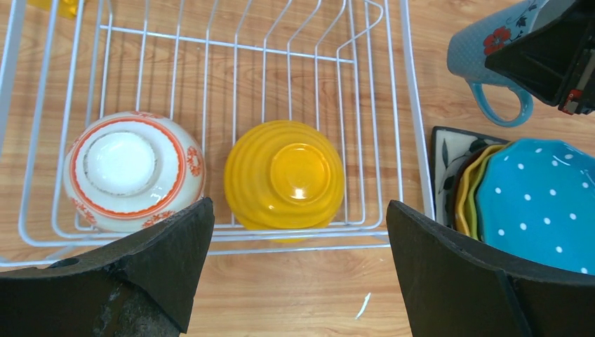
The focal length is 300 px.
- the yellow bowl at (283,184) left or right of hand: left
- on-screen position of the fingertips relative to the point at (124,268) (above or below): above
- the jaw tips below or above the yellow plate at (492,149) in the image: below
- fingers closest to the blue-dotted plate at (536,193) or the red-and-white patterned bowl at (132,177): the red-and-white patterned bowl
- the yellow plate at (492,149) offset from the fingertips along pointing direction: 6.9 in
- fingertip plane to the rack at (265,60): 9.8 in
